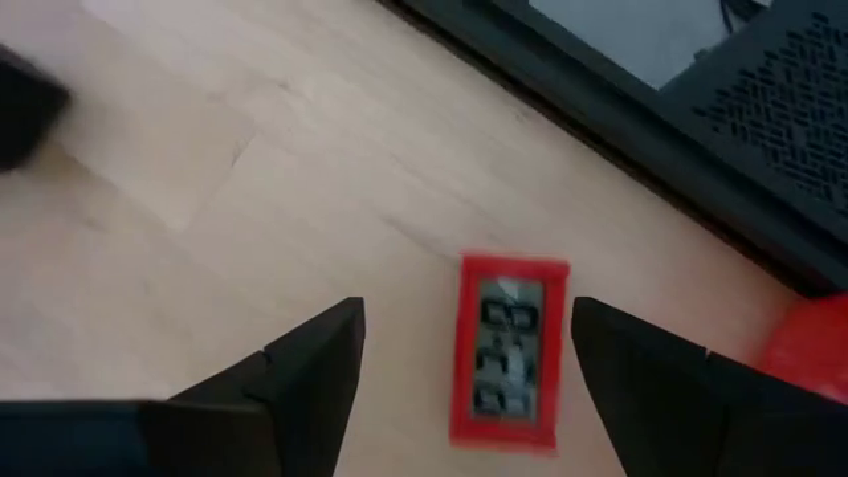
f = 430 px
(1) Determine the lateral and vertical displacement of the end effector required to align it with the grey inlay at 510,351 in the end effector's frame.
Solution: right by 0.6 inches, down by 1.0 inches
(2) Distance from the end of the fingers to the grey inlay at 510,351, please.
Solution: 1.4 inches
